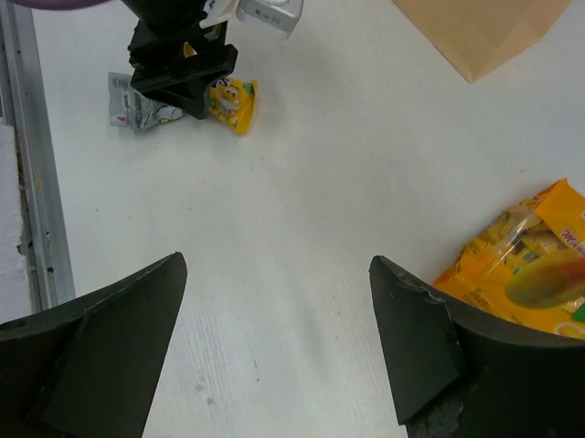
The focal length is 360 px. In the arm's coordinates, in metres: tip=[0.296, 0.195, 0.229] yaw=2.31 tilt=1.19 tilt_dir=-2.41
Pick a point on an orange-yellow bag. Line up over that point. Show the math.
Orange-yellow bag: pixel (521, 271)
Where the gripper would land: (286, 306)
Error right in the picture ~ 0.203 m
Error up in the picture ~ 0.025 m
Picture right, in the arm's axes = (cos(yaw), sin(yaw)) = (cos(2.31), sin(2.31)) = (-0.674, 0.739)
Picture up, in the arm's axes = (-sin(yaw), cos(yaw)) = (-0.739, -0.674)
Move = error right * picture right + error up * picture up = 0.203 * (-0.674, 0.739) + 0.025 * (-0.739, -0.674) = (-0.155, 0.133) m
Target = tip + move = (0.296, 0.195) + (-0.155, 0.133) = (0.141, 0.328) m
Length of the move = sqrt((-0.155)**2 + 0.133**2) = 0.204 m
Lined up before the move (within 0.02 m)? 0.204 >= 0.02, so no
